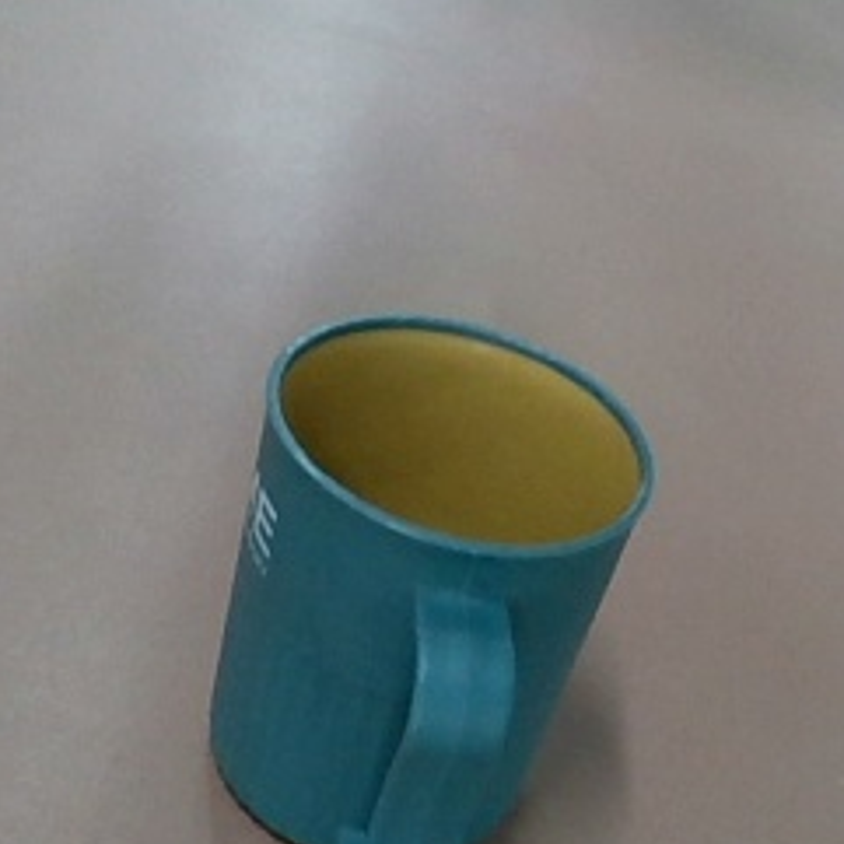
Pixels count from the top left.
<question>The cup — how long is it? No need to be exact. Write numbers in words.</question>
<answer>twelve centimetres</answer>
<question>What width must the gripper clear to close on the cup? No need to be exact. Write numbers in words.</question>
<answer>seven centimetres</answer>
